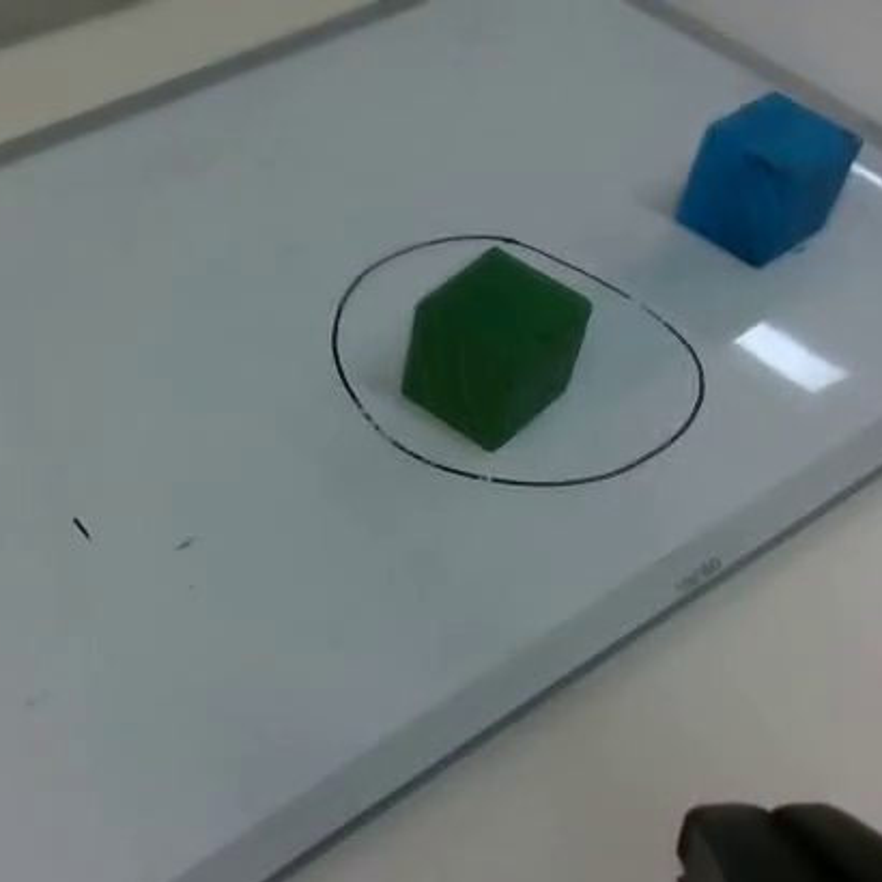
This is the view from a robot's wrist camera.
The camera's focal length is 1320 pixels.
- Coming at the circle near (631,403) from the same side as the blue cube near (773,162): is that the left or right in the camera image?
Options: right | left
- right
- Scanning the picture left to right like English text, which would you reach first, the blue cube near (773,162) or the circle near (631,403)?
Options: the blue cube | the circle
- the circle
